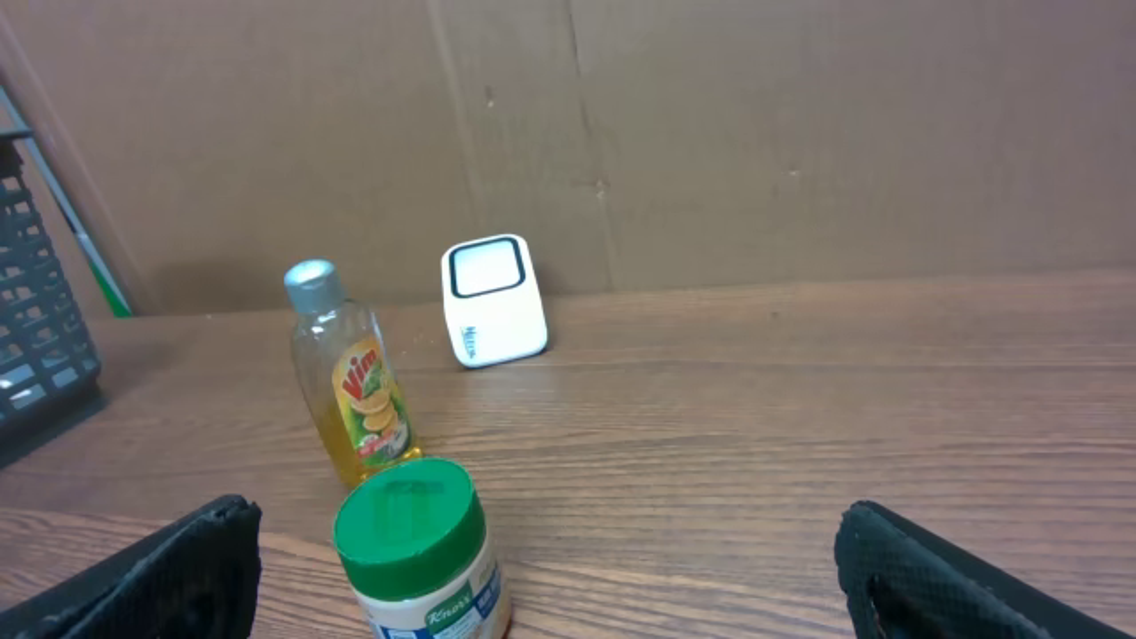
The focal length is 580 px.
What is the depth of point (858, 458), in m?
0.353
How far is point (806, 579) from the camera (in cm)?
28.5
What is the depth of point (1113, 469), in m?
0.312
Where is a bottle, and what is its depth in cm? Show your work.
Position in the image: (352, 396)
Endpoints: (301, 383), (383, 355)
Size in the image = √((383 - 301)² + (383 - 355)²) = 87 px
Actual size ≈ 5.5 cm
Distance from the camera = focal length × actual size / size in the image = 580 × 5.5 / 87 = 36.7 cm
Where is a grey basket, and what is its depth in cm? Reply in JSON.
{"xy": [48, 361], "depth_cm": 55.9}
